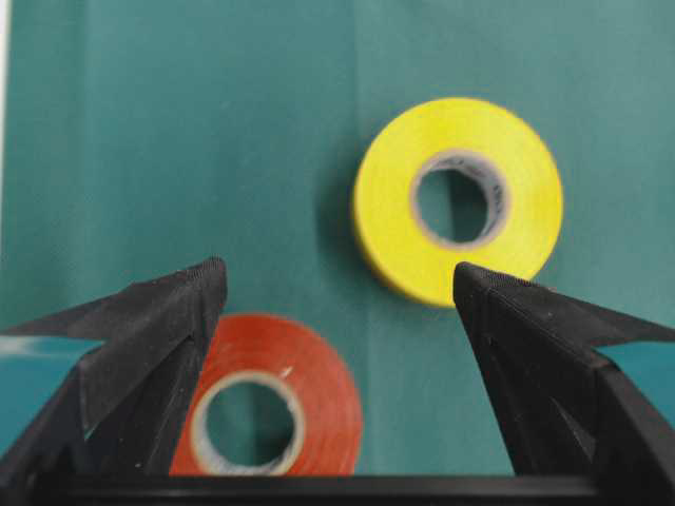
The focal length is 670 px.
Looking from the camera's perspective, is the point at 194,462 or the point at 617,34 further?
the point at 617,34

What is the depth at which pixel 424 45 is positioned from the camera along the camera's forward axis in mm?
264

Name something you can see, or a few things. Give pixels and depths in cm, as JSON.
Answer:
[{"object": "red roll", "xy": [269, 399], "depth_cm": 23.8}]

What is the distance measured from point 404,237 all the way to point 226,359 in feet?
0.24

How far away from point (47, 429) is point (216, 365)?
133mm

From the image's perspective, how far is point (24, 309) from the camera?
0.768 feet

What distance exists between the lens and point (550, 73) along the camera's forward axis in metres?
0.27

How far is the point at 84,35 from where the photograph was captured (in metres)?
0.25

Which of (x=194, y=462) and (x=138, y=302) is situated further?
(x=194, y=462)

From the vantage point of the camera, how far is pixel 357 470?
237mm

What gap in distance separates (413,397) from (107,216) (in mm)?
129

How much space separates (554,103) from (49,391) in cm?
23.0

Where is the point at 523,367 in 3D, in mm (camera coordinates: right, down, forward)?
(38, 23, 128)

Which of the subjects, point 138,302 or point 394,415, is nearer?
point 138,302

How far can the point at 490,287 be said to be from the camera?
141mm

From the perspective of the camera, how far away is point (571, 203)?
0.854 ft

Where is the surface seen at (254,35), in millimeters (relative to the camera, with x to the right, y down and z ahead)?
(-28, -82, 258)

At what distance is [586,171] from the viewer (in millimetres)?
263
